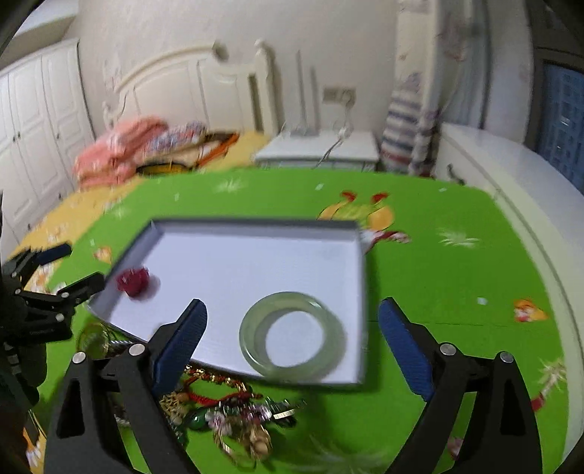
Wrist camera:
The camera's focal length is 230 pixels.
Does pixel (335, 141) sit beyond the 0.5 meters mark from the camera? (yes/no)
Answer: yes
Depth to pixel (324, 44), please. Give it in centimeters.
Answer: around 87.8 centimeters
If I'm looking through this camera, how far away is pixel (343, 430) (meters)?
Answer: around 0.120 meters
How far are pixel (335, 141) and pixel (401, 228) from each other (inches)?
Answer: around 33.9 inches
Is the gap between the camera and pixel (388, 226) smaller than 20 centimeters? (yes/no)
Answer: no
